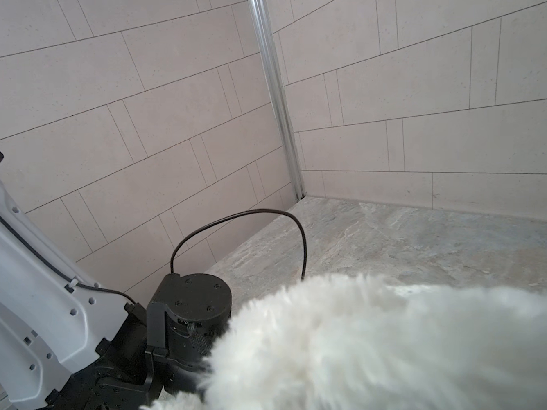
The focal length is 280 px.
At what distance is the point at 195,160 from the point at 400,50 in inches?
20.30

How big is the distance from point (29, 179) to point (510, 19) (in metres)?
0.886

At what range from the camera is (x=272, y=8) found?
0.801m

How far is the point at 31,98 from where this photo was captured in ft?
1.641

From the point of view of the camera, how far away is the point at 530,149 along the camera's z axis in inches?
22.36

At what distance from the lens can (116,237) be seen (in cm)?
61.4

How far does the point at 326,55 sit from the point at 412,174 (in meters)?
0.349

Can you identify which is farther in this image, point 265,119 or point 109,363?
point 265,119

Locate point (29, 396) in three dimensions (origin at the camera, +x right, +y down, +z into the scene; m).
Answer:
(-0.253, 0.186, 0.240)

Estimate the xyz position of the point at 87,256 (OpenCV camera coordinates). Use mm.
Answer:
(-427, 110, 575)

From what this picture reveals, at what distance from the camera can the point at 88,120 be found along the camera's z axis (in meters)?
0.567

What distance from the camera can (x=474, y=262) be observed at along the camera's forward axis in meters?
0.515

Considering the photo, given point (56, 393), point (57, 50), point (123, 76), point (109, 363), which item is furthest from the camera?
point (123, 76)

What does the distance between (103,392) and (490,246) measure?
62.8cm

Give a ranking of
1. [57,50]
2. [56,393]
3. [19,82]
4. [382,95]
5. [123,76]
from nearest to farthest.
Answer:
[56,393] < [19,82] < [57,50] < [123,76] < [382,95]

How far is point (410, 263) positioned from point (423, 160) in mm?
259

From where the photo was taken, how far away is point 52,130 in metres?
0.523

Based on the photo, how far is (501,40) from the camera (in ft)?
1.765

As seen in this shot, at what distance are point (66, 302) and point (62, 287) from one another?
0.012 m

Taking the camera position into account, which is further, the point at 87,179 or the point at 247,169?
the point at 247,169

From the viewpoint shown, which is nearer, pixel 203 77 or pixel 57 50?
pixel 57 50

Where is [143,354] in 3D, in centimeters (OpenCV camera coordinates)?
(-12.6, 13.5, 24.2)

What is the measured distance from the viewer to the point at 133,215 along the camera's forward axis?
2.093 ft
